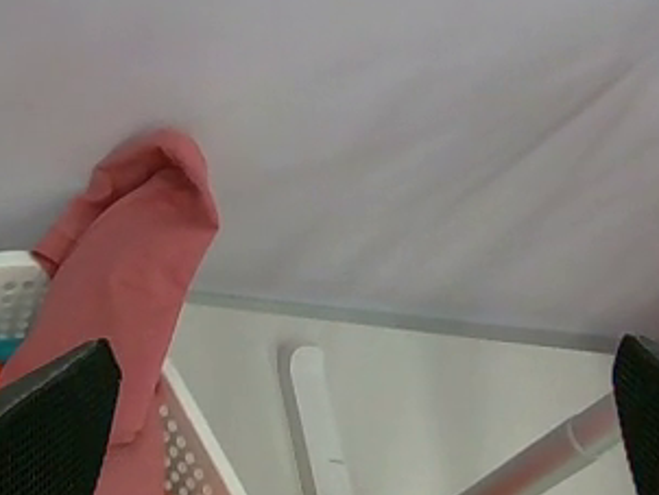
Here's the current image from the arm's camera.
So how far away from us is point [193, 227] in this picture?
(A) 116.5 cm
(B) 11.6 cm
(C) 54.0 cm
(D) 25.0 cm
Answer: C
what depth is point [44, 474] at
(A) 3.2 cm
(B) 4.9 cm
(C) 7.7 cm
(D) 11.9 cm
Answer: D
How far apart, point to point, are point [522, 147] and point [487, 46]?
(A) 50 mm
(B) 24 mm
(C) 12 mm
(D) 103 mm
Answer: D
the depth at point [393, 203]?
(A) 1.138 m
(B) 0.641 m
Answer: B
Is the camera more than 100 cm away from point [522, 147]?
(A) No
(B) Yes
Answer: A
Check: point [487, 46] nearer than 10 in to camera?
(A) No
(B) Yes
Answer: A
